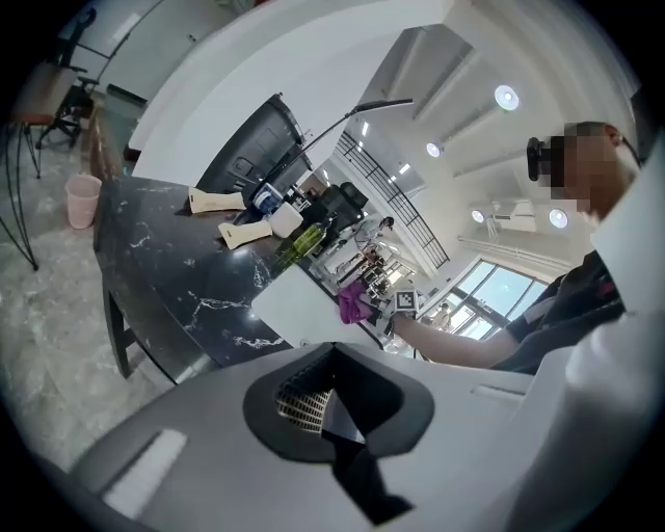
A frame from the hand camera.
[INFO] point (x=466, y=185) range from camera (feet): 13.3
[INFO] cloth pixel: (x=352, y=303)
